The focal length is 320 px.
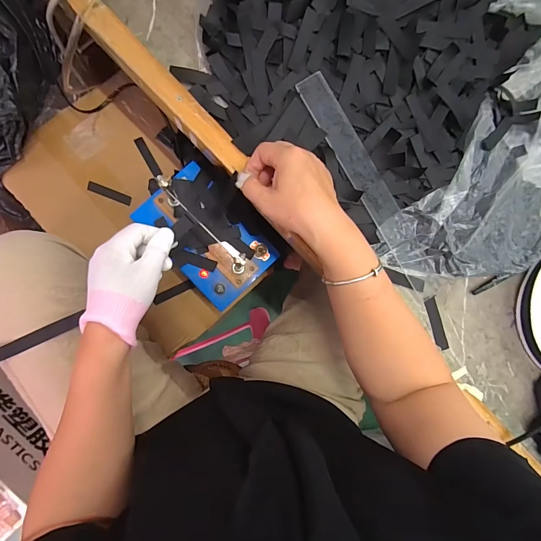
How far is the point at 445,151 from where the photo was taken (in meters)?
0.405

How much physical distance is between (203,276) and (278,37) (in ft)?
0.995

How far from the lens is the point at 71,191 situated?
527 mm

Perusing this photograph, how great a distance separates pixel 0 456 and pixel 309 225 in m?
0.849

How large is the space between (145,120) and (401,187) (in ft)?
1.415

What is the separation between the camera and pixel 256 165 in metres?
0.343

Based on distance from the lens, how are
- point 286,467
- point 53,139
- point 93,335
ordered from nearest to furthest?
point 286,467
point 93,335
point 53,139

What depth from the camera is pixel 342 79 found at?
15.34 inches

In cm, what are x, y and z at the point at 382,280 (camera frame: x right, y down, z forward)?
(10.9, 1.0, 31.6)

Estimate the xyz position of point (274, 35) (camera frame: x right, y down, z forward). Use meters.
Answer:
(0.005, -0.272, 0.375)

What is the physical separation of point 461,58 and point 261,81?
0.256 meters

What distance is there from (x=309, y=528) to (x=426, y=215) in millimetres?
348

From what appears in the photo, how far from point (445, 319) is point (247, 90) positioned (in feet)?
1.230

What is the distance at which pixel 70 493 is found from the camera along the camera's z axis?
0.278 meters

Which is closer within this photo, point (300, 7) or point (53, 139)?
point (300, 7)

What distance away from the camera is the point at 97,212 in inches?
20.77

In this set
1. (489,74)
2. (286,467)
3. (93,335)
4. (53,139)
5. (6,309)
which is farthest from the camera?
(53,139)

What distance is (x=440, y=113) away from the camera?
0.406 metres

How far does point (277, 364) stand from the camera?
0.497 metres

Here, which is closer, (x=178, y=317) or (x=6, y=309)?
(x=6, y=309)

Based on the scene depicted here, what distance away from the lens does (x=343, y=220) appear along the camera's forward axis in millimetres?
312

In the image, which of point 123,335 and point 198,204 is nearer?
point 123,335

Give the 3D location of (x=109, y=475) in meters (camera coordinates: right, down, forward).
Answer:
(-0.151, 0.192, 0.305)
